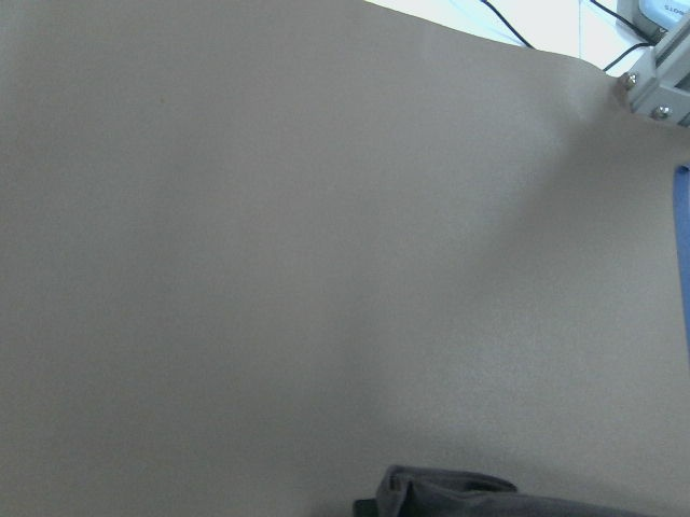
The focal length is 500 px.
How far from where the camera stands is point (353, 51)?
28.7cm

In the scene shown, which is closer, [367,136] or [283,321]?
[283,321]

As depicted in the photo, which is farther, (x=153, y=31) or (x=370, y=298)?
(x=153, y=31)

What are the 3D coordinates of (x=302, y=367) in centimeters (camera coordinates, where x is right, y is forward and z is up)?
(-1.7, 20.3, -4.3)

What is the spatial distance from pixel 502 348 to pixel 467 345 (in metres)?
0.017

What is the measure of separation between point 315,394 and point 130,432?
6.9 cm

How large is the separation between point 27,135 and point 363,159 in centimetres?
15.6

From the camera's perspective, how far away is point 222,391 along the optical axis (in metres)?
0.194

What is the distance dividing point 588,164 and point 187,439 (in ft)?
0.815

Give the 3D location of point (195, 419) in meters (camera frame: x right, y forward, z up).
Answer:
(-0.056, 0.188, -0.059)

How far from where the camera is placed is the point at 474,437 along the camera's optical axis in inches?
8.01

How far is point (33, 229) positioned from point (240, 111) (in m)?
0.109

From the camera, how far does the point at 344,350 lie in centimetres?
21.0

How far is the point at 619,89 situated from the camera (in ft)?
1.006

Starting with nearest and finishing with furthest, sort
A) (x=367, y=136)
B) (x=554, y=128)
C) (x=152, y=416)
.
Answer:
(x=152, y=416), (x=367, y=136), (x=554, y=128)

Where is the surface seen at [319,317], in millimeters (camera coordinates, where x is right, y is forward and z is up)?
(-11, 214, -24)

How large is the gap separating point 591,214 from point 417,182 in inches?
3.76

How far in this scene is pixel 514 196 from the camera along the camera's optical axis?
0.262 m

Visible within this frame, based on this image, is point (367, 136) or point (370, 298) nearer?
point (370, 298)

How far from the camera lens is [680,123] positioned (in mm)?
297

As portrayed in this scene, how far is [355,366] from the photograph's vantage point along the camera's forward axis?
0.207 metres

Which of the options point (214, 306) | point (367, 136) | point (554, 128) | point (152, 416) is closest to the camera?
point (152, 416)

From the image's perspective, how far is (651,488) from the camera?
0.678 ft
